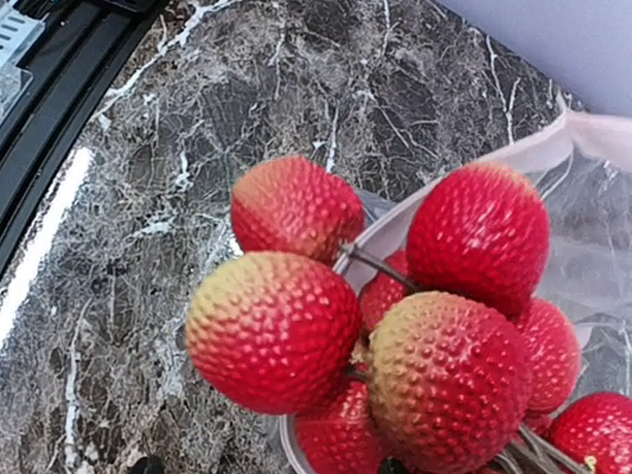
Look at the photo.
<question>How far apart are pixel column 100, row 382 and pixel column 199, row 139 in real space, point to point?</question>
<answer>19.2 cm.</answer>
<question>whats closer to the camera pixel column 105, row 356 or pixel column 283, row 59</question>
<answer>Pixel column 105, row 356.</answer>
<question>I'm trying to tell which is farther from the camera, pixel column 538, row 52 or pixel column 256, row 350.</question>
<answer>Pixel column 538, row 52.</answer>
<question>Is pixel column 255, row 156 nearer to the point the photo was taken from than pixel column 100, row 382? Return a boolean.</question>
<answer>False</answer>
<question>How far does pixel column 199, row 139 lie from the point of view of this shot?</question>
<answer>35.1 cm.</answer>
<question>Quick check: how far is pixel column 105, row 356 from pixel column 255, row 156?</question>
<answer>18.7 cm.</answer>
